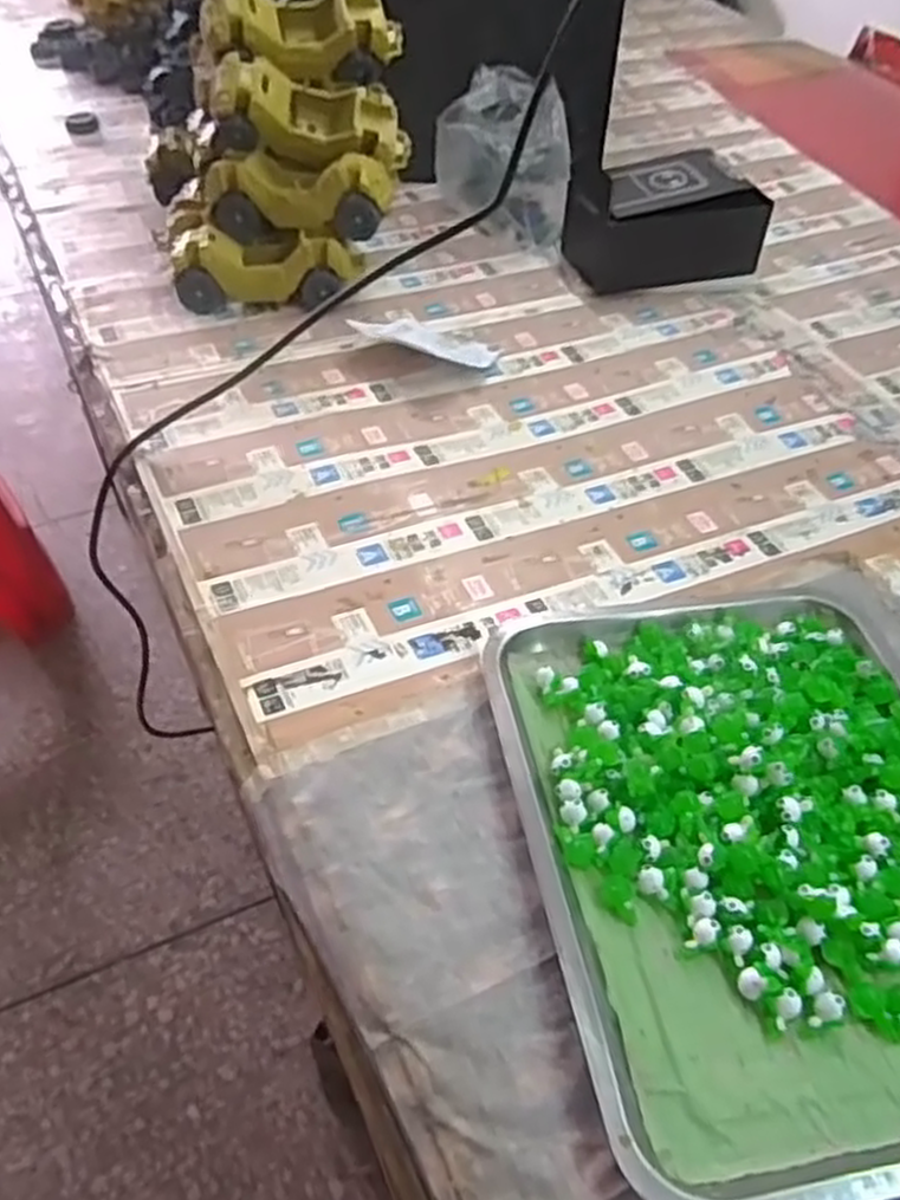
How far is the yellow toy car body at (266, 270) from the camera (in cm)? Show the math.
Edges: (170, 269), (361, 269)
Real size ~ 17.6 cm
Size in pixels = 361 - 170 = 191 px
Focal length ~ 900 px
Distance from the camera = focal length * real size / size in pixels = 900 * 17.6 / 191 = 82.9 cm
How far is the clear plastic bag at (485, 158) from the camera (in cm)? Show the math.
Edges: (510, 65), (510, 239)
Real size ~ 17.9 cm
Size in pixels = 239 - 65 = 174 px
Distance from the camera = focal length * real size / size in pixels = 900 * 17.9 / 174 = 92.6 cm
